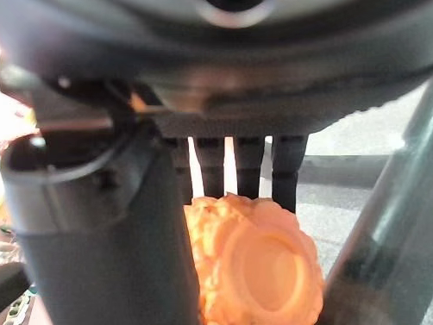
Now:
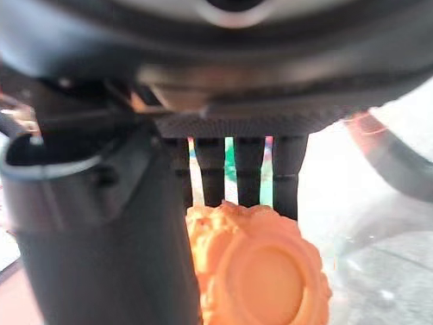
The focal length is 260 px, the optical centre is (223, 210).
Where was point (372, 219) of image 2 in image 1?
hidden
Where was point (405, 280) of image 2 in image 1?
hidden
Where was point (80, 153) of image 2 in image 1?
moved
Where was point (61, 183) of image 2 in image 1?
moved
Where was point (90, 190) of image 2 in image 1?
moved
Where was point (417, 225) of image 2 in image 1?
hidden
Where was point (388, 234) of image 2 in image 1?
hidden
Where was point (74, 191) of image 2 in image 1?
moved
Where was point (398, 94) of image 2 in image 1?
on the gripper
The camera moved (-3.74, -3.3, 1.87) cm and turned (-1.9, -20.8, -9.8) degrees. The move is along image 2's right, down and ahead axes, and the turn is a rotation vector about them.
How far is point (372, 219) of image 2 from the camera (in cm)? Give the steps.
Same point in image 1: hidden, so can't triangulate
Depth by eye ≈ 71.1 cm
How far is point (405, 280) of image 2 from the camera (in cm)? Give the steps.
Same point in image 1: hidden, so can't triangulate
Depth by eye ≈ 52.9 cm
